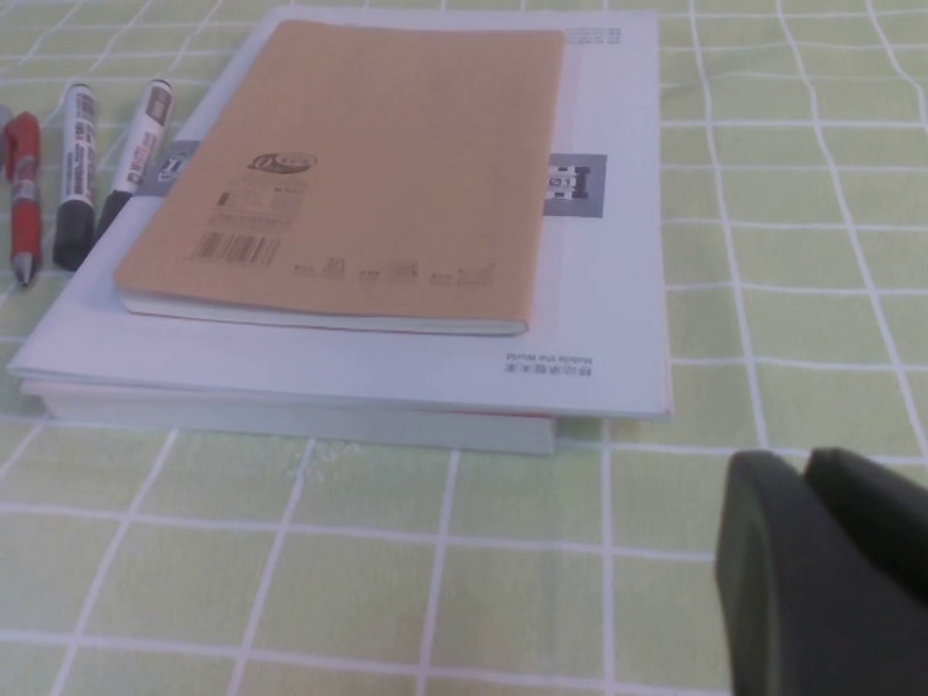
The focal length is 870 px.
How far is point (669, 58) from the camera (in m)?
0.46
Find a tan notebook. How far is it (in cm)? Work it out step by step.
Position in the image: (363, 192)
Endpoints: (187, 166), (546, 184)
Size in the image = √((546 − 187)² + (184 − 166)²) = 359 px
True size ≈ 14.3 cm
Distance from the camera = focal length × true size / size in the image = 870 × 14.3 / 359 = 34.7 cm
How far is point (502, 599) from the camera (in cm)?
24.0
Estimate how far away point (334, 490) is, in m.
0.27
